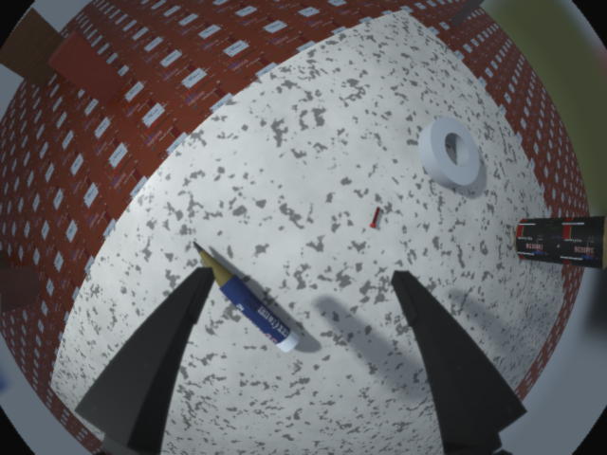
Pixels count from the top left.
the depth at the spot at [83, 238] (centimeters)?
~86.5 cm.

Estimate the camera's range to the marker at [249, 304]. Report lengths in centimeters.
~13.7 cm.

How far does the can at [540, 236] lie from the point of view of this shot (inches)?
~5.6 in.

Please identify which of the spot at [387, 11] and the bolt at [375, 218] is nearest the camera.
The bolt at [375, 218].

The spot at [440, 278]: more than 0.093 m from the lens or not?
Yes.

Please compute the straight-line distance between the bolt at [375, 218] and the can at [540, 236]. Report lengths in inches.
~8.4 in.

